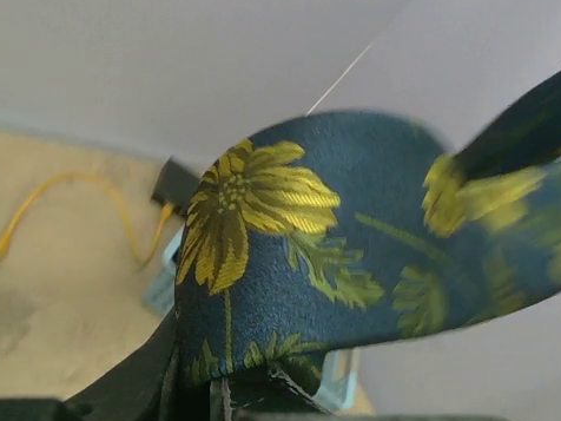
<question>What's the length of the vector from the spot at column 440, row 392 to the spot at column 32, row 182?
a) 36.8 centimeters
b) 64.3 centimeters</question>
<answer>b)</answer>
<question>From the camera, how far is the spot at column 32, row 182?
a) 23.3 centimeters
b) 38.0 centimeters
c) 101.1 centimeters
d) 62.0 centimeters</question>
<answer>d)</answer>
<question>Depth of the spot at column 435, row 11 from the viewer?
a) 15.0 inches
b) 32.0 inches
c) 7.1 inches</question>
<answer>b)</answer>
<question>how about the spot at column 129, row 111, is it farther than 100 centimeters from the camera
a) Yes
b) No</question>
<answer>b)</answer>
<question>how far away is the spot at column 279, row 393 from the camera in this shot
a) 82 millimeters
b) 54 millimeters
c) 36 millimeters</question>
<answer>a)</answer>
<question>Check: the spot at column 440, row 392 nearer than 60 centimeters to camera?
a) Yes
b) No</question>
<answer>b)</answer>
